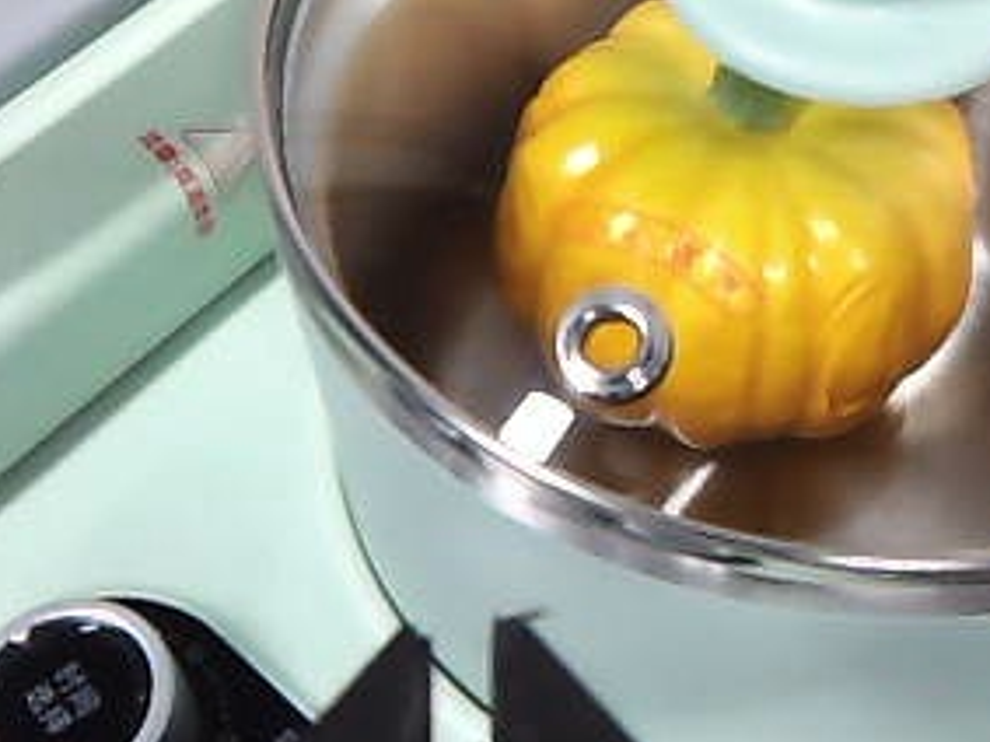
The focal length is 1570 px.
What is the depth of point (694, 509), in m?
0.271
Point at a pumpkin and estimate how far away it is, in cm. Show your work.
Pixel: (795, 232)
Endpoints: (509, 166), (954, 324)
Size in the image = sqrt((954 - 509)^2 + (324 - 166)^2) = 472 px
Actual size ≈ 7.7 cm
Depth = focal length * actual size / size in the image = 1570 * 7.7 / 472 = 25.6 cm
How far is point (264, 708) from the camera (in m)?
0.255
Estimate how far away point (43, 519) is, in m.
0.277
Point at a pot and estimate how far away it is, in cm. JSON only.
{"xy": [953, 600], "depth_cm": 17.2}
